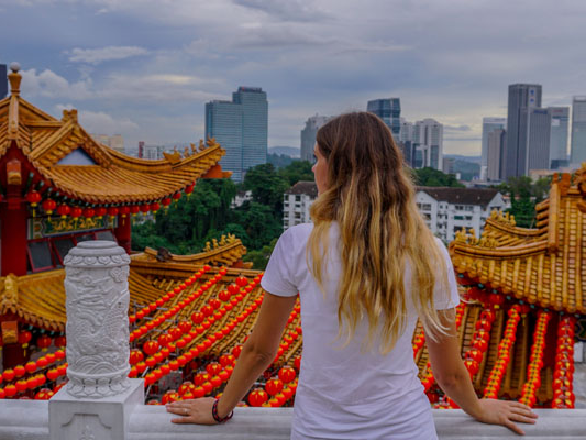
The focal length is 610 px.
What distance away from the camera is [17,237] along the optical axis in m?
8.49

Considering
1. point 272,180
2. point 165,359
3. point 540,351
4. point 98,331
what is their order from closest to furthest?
point 98,331 → point 540,351 → point 165,359 → point 272,180

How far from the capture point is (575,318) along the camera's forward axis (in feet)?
21.2

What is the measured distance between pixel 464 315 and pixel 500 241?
1.53 meters

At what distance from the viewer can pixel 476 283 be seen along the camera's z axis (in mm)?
6364

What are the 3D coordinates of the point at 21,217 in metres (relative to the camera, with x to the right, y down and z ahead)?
(-3.69, -0.04, 8.48)

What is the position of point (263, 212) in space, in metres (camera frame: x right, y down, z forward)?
(-1.90, -0.47, 39.78)

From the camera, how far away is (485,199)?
44313mm

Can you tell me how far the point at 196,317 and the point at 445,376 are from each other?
5155mm

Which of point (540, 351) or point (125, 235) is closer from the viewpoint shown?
point (540, 351)

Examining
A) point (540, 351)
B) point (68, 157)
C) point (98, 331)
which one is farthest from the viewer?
point (68, 157)

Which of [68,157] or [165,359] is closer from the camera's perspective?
[165,359]

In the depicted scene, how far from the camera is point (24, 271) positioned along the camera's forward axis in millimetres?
8544

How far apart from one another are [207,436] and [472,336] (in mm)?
5668

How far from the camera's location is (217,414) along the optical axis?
227 cm

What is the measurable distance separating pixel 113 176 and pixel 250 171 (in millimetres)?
35585

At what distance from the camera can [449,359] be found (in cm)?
198

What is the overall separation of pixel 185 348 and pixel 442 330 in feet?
20.4

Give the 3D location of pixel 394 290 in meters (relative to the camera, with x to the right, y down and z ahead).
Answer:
(0.28, 0.19, 1.65)

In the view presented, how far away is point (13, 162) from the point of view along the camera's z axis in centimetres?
763

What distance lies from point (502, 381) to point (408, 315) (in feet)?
19.1

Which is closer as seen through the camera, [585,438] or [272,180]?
[585,438]

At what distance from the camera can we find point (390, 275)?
64.2 inches
